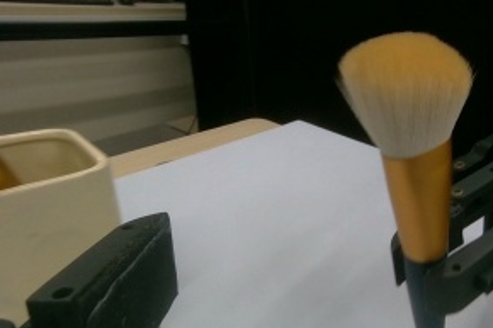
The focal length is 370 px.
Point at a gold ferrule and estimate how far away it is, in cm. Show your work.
Location: (419, 174)
Opposite edges: (394, 210), (449, 199)
Apparent size = sqrt((449 - 394)**2 + (210 - 199)**2) = 56 px
Real size ~ 1.8 cm
Distance from the camera = focal length * real size / apparent size = 370 * 1.8 / 56 = 11.9 cm
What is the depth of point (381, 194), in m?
0.452
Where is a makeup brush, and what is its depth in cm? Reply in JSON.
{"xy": [405, 84], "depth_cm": 9.3}
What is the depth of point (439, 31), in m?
0.892
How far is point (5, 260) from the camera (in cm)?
19.9
